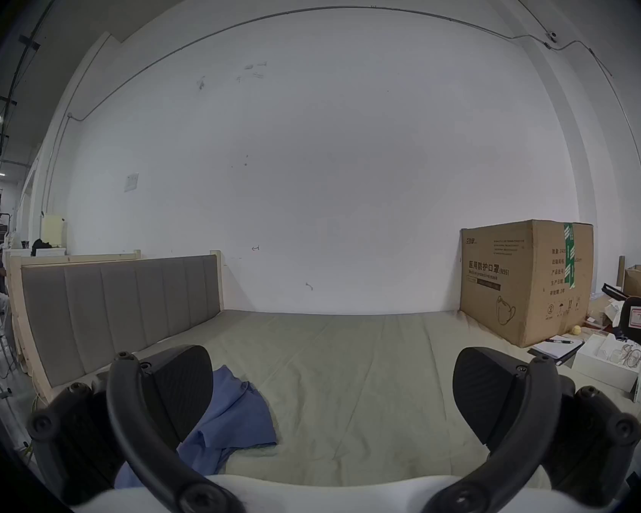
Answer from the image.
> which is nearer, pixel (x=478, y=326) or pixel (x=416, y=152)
pixel (x=478, y=326)
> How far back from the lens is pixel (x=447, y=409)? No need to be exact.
~38cm
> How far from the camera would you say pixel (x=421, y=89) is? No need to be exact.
~111cm
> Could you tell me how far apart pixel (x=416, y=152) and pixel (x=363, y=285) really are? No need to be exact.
~88cm
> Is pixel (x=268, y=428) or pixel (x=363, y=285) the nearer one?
pixel (x=268, y=428)
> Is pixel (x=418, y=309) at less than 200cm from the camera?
yes
